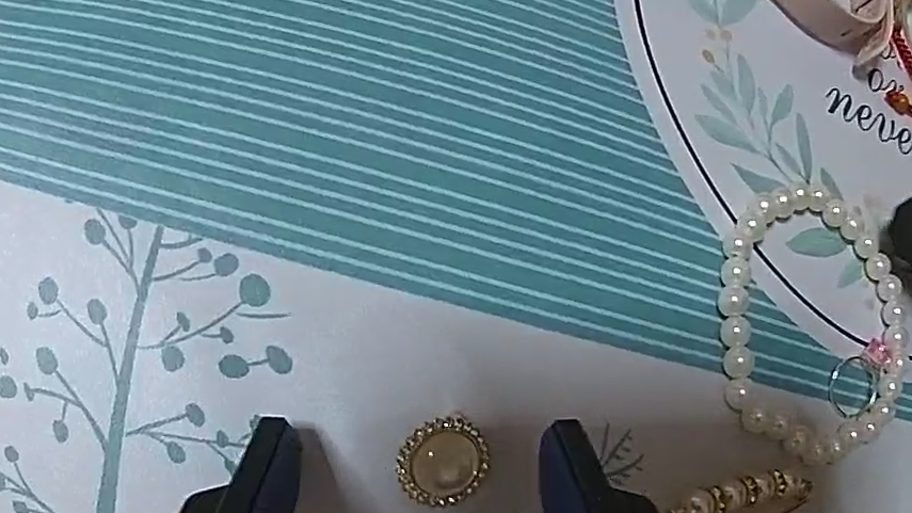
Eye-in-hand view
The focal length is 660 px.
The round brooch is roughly 0.8 inches across.
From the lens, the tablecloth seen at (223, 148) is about 5.4 inches away.
